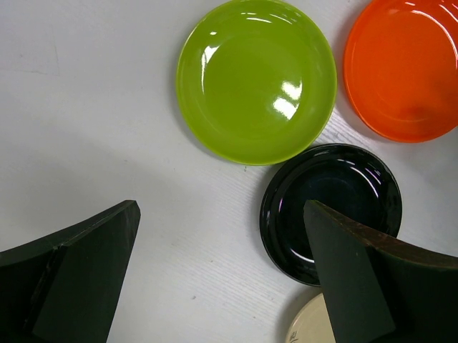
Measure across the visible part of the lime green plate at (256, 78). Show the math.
Actual span ≈ 15.0 cm
Opposite edges: (176, 82), (336, 82)
Span in the image = 336 − 176 = 160 px
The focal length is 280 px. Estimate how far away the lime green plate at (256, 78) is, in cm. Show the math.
Distance = focal length × actual span ÷ span in the image = 280 × 15.0 ÷ 160 = 26.2 cm
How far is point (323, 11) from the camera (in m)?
0.266
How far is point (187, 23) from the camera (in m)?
0.256
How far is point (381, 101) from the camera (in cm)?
28.2
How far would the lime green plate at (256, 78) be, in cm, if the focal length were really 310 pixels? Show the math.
Distance = focal length × actual span ÷ span in the image = 310 × 15.0 ÷ 160 = 29.1 cm
